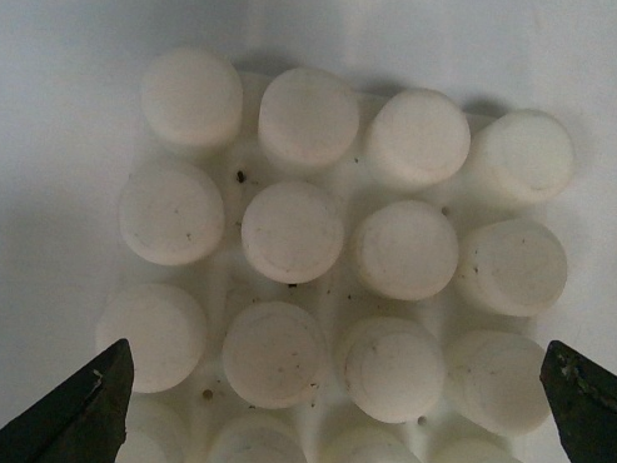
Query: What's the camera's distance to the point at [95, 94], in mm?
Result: 151 mm
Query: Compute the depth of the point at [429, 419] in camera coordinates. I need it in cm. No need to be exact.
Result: 15 cm
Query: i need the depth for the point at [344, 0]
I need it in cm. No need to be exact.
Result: 17 cm
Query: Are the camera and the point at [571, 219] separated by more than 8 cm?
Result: Yes
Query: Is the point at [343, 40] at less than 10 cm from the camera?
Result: No
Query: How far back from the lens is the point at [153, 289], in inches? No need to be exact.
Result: 5 in
